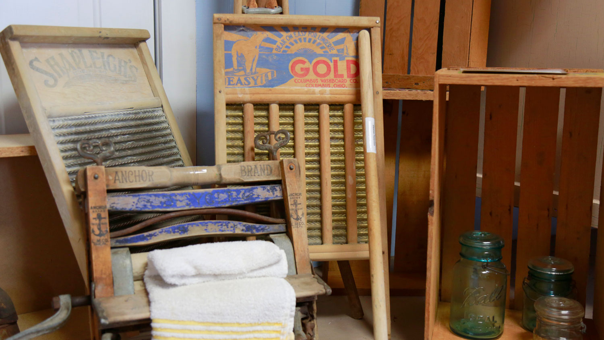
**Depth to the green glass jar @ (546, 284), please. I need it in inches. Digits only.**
54.0

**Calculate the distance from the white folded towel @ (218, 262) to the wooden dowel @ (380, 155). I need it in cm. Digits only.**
43.3

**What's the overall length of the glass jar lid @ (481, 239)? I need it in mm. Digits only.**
82

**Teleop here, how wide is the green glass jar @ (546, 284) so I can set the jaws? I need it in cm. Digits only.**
9.8

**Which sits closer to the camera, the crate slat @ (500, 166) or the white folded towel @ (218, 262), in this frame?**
white folded towel

